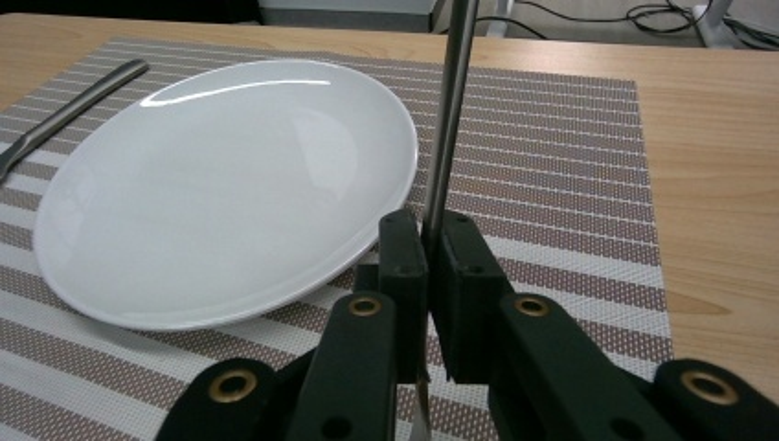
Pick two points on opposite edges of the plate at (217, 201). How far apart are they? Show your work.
True size ≈ 19.1 cm
Edges: (41, 266), (411, 124)
Size in pixels = √((411 − 41)² + (266 − 124)²) = 396 px
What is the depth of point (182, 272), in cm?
18.6
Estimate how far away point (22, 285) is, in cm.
19.7
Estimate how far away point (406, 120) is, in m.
0.226
